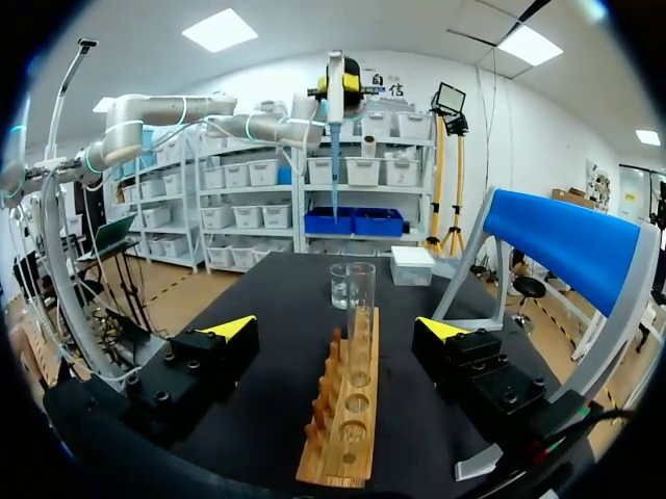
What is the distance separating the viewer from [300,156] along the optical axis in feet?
5.695

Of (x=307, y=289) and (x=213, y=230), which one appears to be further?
(x=213, y=230)

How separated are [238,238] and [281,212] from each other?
0.760 meters

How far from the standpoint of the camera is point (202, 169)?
6.730 ft

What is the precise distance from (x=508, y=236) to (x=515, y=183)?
9.178 ft

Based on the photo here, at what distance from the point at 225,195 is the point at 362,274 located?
2.778 meters

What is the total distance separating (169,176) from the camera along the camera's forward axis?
193.4cm

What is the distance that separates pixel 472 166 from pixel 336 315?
8.041 feet

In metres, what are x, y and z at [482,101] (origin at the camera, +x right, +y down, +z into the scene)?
(1.730, -1.712, 1.773)

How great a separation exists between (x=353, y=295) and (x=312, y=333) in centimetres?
26.2

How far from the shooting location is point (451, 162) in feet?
6.744

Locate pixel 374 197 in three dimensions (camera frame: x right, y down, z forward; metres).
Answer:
(0.391, -0.510, 2.301)

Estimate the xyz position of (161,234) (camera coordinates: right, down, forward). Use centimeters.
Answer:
(-270.0, -15.4, 257.6)

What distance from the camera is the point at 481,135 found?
6.275 feet

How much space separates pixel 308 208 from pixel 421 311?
192.9 cm

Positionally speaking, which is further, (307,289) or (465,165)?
(465,165)

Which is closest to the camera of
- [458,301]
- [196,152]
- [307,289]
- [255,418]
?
[255,418]

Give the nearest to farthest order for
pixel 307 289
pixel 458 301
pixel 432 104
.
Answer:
1. pixel 458 301
2. pixel 307 289
3. pixel 432 104

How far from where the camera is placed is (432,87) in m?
1.846

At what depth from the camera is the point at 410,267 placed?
0.525 meters

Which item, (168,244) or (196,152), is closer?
(196,152)

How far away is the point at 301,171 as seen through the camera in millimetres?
1809

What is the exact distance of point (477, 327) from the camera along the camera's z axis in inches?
13.22
